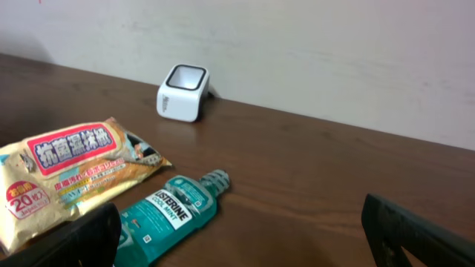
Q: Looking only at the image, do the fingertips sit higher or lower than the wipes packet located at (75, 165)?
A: lower
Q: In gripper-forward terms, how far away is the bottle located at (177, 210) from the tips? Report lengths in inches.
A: 4.9 inches
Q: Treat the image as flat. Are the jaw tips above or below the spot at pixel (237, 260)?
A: above
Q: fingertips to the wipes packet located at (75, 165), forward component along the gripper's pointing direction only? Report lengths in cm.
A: 15.7 centimeters
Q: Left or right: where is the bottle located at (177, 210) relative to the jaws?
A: left
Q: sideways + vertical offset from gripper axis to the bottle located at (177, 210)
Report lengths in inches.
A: left: 2.4 inches / down: 4.3 inches
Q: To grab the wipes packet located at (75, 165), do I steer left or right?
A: left
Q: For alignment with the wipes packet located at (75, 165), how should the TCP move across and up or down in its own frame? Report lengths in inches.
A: left: 7.2 inches / down: 3.0 inches
